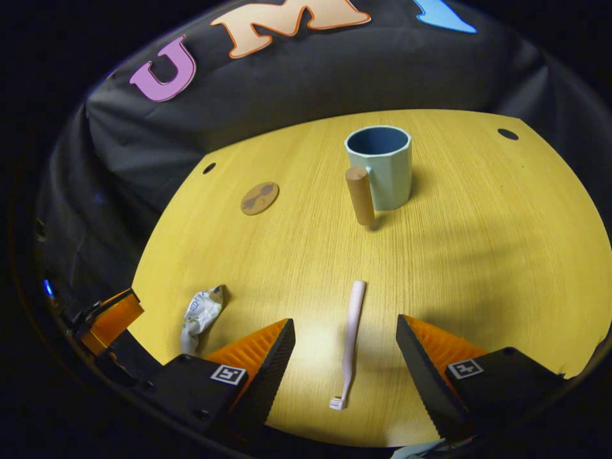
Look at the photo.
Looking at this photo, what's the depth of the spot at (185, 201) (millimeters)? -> I'd estimate 519 millimeters.
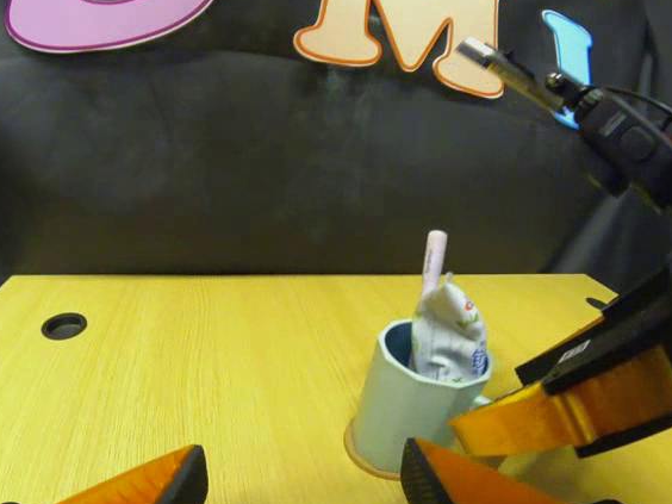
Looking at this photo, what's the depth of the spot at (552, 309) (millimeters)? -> I'd estimate 552 millimeters.
